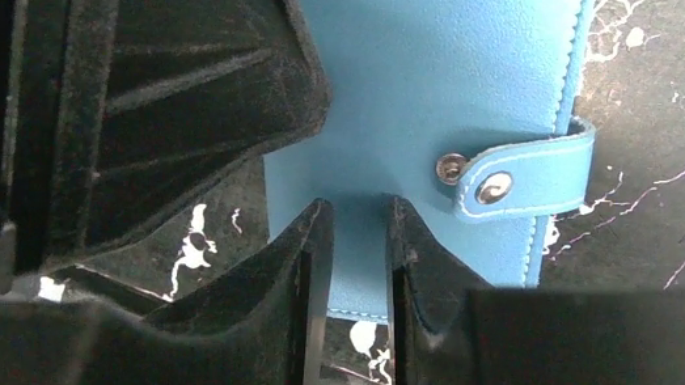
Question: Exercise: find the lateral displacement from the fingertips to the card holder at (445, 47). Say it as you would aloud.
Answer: right: two centimetres

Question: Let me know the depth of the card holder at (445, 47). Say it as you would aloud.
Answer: thirteen centimetres

